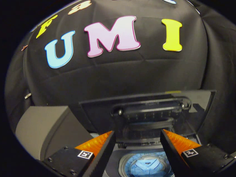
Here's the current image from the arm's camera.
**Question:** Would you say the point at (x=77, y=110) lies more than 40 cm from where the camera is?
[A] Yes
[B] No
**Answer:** [A]

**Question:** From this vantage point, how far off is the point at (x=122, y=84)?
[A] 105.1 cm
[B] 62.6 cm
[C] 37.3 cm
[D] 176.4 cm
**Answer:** [B]

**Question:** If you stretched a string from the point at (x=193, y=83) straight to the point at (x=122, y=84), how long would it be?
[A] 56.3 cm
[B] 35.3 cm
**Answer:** [A]

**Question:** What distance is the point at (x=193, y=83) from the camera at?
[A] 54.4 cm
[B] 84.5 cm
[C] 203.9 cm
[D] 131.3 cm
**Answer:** [A]

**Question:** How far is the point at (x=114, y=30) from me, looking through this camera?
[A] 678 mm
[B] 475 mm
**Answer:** [B]

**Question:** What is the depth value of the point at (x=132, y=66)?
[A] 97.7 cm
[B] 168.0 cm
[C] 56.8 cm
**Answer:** [C]

